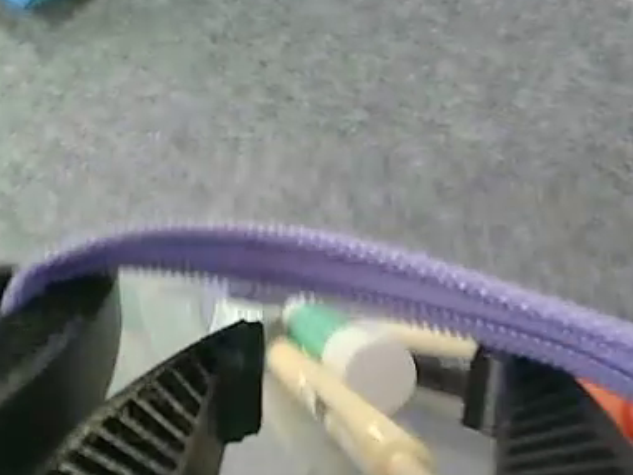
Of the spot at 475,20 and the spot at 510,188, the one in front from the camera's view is the spot at 510,188.
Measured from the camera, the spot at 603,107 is 35 cm away.
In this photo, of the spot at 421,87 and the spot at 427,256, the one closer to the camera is the spot at 427,256.
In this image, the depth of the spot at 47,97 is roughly 41 cm.
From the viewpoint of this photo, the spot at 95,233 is 36 cm away.
